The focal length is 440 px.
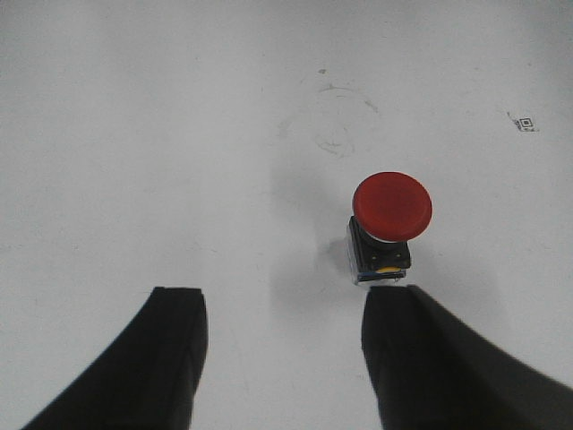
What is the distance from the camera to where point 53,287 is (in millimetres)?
276

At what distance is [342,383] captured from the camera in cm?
25.2

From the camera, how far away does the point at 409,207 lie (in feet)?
0.724

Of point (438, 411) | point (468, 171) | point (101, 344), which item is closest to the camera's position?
point (438, 411)

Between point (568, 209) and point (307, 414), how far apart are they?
0.721 ft

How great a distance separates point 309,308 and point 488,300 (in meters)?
0.110

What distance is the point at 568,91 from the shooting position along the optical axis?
1.156ft

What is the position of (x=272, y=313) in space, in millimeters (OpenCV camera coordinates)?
(-8, 70, 271)

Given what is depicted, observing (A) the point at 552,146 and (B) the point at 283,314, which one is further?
(A) the point at 552,146

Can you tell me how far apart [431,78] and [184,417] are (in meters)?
0.330

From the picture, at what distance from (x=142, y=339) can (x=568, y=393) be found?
0.076m

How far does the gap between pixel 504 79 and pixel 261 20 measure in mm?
207

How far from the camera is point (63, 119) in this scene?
33.7cm

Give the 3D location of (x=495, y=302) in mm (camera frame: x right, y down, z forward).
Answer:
(129, 63, 274)

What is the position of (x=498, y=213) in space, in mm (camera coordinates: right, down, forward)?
(144, 10, 301)

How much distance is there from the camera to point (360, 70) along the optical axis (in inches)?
14.13

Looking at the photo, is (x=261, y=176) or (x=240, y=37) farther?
(x=240, y=37)

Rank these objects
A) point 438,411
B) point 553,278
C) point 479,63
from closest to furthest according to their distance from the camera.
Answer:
point 438,411 → point 553,278 → point 479,63

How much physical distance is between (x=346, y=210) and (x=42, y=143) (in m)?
0.225

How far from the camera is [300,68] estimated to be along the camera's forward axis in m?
0.360

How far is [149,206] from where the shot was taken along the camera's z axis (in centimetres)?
30.2

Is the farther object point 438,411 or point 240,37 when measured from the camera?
point 240,37

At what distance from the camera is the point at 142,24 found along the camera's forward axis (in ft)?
1.274
